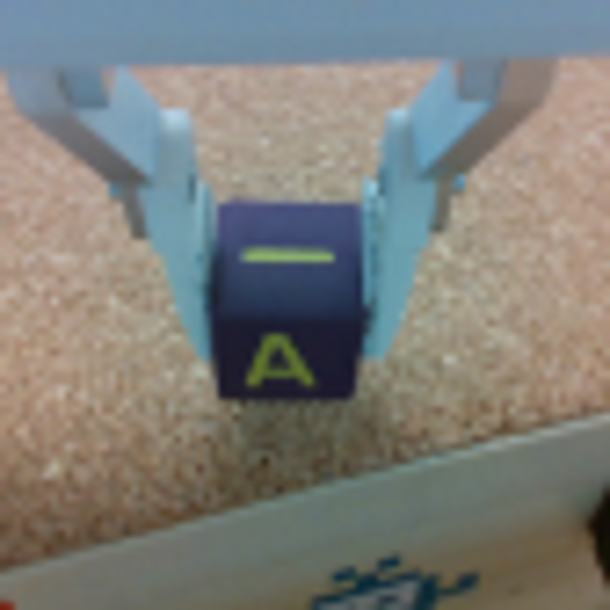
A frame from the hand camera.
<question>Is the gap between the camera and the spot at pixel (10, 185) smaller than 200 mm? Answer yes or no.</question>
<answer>no</answer>
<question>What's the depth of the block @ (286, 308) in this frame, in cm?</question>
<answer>18.2 cm</answer>
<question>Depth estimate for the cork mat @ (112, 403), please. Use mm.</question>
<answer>225 mm</answer>
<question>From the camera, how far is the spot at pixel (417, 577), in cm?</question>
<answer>27.4 cm</answer>
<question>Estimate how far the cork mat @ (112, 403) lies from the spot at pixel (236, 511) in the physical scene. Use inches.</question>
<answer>2.0 in</answer>
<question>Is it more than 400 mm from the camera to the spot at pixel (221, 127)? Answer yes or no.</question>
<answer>no</answer>
